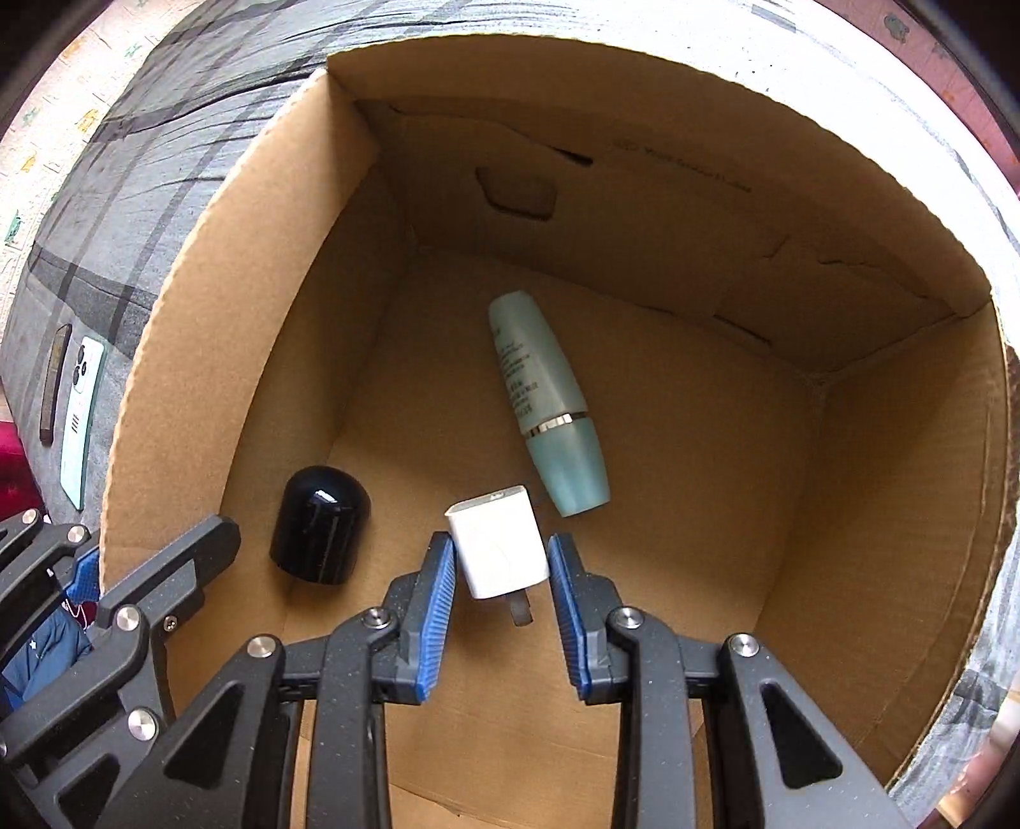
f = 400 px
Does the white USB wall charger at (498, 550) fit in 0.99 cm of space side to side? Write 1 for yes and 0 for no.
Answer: 0
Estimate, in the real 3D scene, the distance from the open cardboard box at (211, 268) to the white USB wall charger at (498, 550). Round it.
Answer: 11 cm
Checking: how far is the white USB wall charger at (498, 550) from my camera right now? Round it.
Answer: 11 cm
